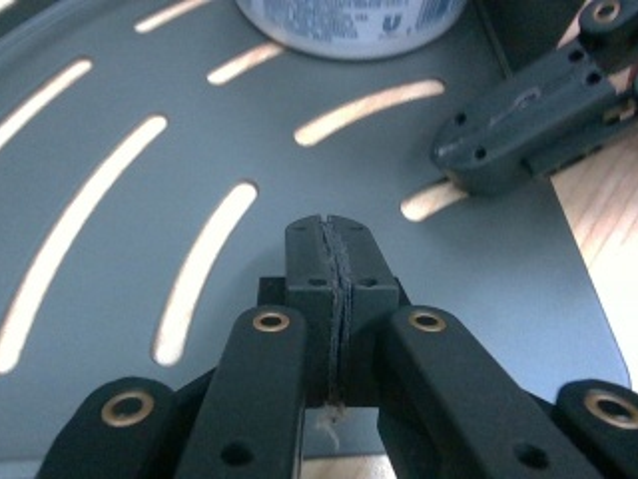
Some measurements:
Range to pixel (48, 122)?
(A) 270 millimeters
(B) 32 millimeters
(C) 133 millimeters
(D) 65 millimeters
C
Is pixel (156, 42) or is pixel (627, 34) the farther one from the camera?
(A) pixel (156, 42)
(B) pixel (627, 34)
A
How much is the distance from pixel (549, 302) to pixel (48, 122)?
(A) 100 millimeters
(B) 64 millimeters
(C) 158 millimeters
C
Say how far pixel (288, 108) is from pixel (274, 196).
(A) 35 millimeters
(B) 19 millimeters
A
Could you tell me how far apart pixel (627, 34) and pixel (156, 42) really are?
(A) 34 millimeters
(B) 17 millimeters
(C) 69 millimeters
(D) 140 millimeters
D
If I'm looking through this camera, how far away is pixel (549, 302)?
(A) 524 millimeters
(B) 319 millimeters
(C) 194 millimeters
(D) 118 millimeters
D
